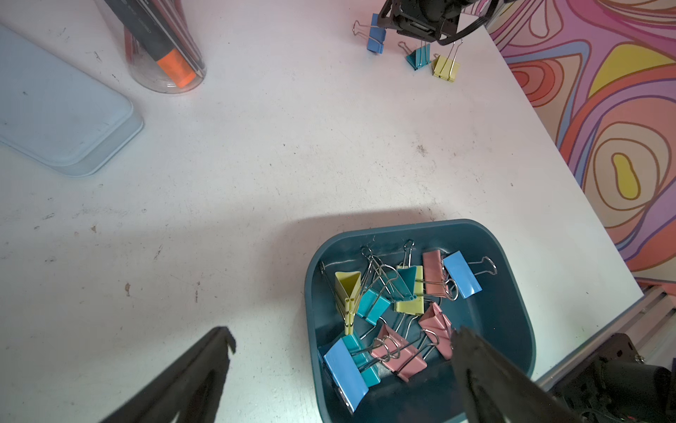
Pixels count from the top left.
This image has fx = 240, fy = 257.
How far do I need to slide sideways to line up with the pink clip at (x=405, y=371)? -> 70 mm right
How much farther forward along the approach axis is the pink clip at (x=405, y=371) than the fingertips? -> 88 mm
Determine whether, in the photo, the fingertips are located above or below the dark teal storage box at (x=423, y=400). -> above
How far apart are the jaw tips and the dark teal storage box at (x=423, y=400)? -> 201 mm
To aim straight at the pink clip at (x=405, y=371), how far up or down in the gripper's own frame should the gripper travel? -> 169 mm down
